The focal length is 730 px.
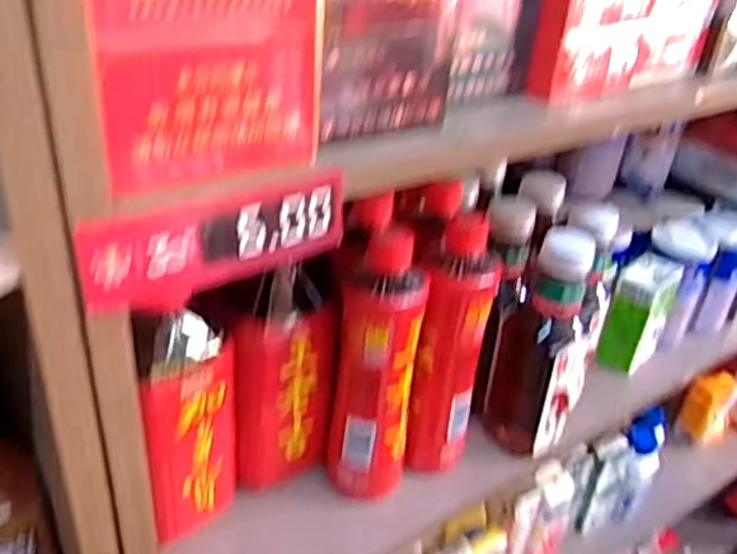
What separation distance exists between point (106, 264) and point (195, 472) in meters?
0.259

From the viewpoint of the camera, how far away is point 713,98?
581 mm

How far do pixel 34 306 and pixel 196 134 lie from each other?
0.314ft

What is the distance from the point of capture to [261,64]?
0.312 metres

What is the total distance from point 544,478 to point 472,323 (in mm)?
402

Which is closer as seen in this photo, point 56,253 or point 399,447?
point 56,253

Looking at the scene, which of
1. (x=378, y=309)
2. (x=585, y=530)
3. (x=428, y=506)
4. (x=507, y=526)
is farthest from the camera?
(x=585, y=530)

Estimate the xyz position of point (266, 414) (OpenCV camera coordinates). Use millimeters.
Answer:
(-76, 102, 539)

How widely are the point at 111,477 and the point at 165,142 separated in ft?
0.546

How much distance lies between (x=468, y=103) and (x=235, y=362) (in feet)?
0.775

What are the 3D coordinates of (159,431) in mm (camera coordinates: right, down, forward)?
(-136, 100, 472)

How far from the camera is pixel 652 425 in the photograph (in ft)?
3.158

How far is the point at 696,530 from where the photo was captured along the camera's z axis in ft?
4.539

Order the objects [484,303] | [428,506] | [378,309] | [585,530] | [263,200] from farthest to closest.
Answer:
[585,530], [428,506], [484,303], [378,309], [263,200]

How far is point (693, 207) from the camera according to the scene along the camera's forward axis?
870 mm

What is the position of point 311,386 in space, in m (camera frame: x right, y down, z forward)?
(-0.043, 0.084, 0.557)

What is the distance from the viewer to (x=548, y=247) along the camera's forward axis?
0.575m

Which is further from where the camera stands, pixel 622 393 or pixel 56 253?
pixel 622 393

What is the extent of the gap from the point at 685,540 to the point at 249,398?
118.9 centimetres

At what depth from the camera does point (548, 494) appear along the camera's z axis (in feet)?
2.837

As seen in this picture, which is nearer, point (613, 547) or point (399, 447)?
point (399, 447)

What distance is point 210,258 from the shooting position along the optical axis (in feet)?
1.061

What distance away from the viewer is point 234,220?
32.4cm
